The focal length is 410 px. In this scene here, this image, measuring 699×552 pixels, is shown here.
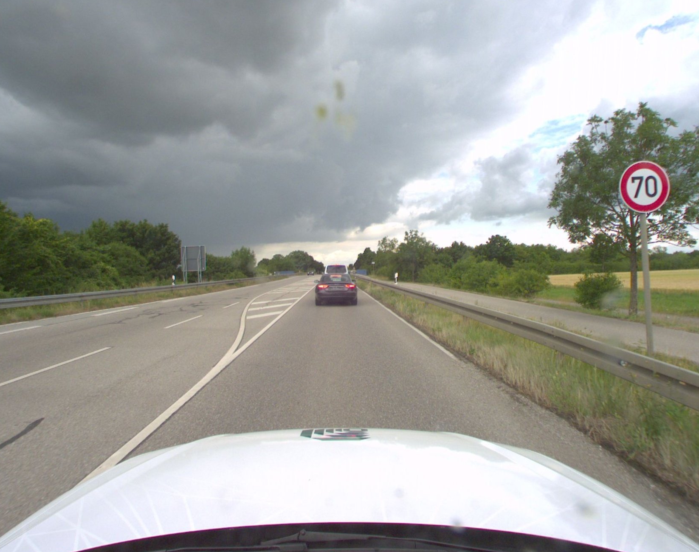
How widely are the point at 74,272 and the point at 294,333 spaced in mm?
27317

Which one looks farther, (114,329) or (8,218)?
(8,218)

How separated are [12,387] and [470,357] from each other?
6.65 m

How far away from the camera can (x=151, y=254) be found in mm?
45137

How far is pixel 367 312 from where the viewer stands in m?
14.5

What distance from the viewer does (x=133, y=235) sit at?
4706 cm

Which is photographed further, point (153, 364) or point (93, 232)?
point (93, 232)

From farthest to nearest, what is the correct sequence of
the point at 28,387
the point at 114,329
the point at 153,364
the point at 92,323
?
1. the point at 92,323
2. the point at 114,329
3. the point at 153,364
4. the point at 28,387

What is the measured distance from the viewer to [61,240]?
1203 inches

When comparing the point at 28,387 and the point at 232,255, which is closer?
the point at 28,387

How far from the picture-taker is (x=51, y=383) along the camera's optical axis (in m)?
5.47

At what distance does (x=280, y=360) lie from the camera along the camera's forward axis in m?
6.98

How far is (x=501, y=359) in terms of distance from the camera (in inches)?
245

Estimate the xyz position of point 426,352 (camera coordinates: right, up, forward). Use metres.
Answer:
(1.37, -1.37, 7.58)

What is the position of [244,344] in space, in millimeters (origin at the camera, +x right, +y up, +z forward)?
(-2200, -1396, 8429)

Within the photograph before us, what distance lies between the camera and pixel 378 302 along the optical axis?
18.3 m

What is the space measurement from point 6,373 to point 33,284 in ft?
60.3

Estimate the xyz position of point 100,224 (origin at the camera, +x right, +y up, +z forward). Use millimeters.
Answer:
(-26918, 5482, 42981)

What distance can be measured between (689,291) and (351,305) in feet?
74.3

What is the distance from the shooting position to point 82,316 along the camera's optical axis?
1427 centimetres

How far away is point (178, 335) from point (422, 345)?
18.8ft

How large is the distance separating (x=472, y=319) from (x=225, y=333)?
590 centimetres

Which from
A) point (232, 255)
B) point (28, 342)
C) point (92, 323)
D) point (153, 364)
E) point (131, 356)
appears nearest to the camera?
point (153, 364)
